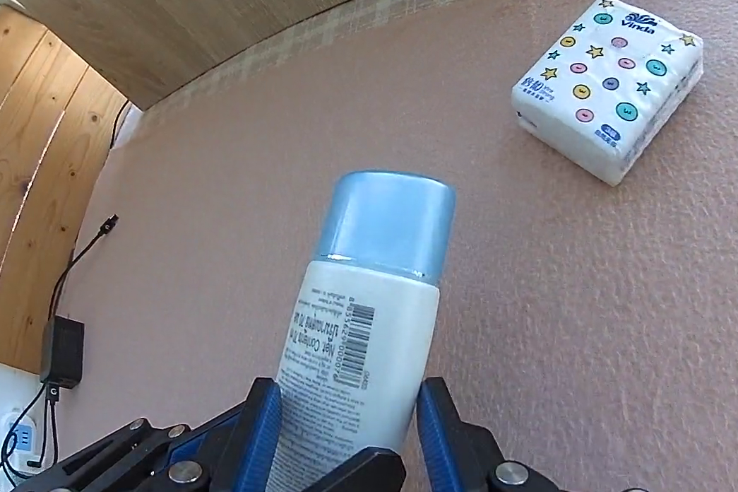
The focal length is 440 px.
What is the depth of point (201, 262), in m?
0.29
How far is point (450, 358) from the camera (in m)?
0.16
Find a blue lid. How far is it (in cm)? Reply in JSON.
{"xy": [385, 222], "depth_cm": 11.6}
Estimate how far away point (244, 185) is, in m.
0.29
